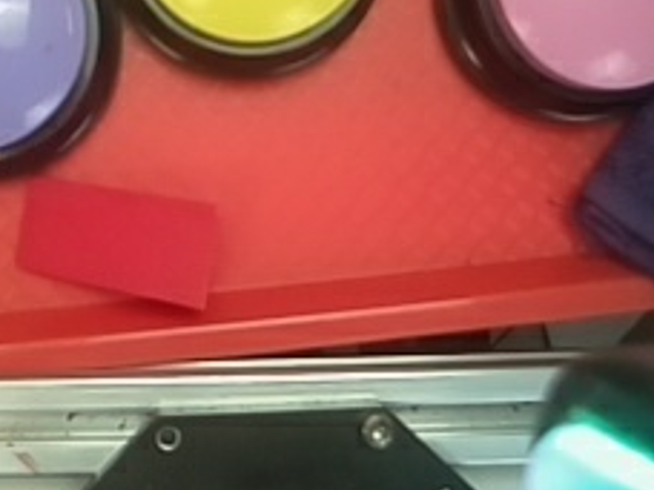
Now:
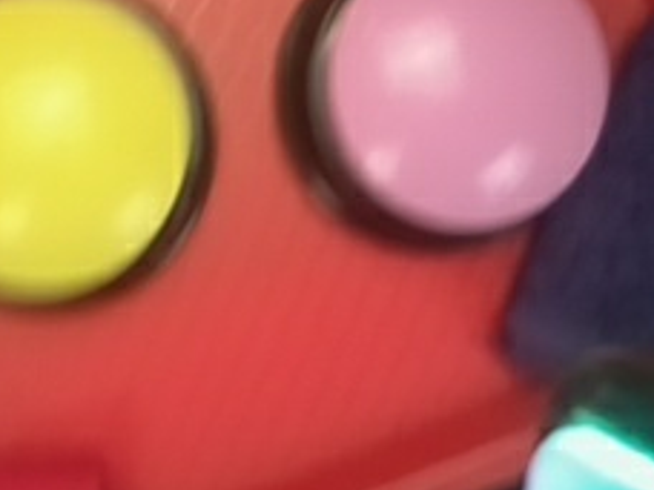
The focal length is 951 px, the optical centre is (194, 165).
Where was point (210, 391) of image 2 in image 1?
[320, 185]
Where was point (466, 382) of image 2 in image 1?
[534, 237]
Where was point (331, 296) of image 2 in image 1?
[440, 134]
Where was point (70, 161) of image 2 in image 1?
out of view
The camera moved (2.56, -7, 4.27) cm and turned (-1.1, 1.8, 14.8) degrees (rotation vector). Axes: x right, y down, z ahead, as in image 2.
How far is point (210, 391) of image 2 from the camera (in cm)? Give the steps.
Same point in image 1: (320, 185)
Lens distortion: small
Without the rotation = (320, 185) rotated by (1.1, -1.8, -14.8) degrees = (289, 138)
Shift in y = 138 - 391 = -253 px
Pixels from centre = 138 - 165 = -27 px
Depth = (focal length * move down - pixels from centre * move ahead) / shift = (951 * (-7) - (-27) * 4.27) / (-253) = (-6657 - (-115.29)) / (-253) = -6541.71 / (-253) = 25.9 cm
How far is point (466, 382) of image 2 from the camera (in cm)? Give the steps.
Same point in image 1: (534, 237)
Lens distortion: small
Without the rotation = (534, 237) rotated by (1.1, -1.8, -14.8) degrees = (506, 134)
Shift in y = 134 - 382 = -248 px
Pixels from centre = 134 - 165 = -31 px
Depth = (focal length * move down - pixels from centre * move ahead) / shift = (951 * (-7) - (-31) * 4.27) / (-248) = (-6657 - (-132.37)) / (-248) = -6524.63 / (-248) = 26.3 cm
